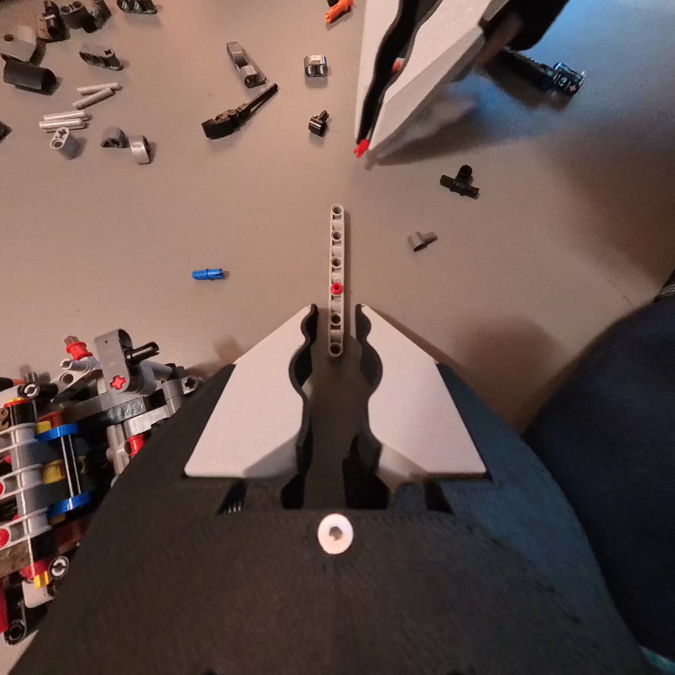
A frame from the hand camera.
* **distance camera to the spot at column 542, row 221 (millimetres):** 175
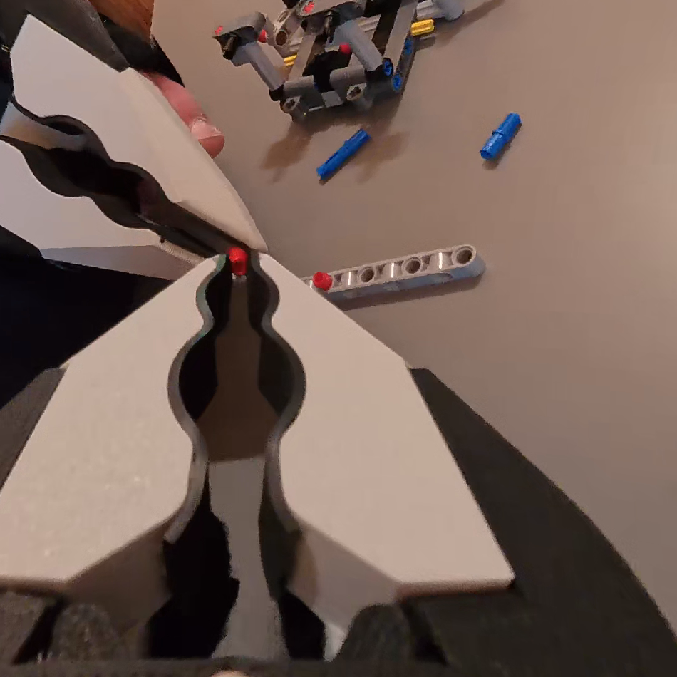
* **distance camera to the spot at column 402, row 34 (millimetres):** 224
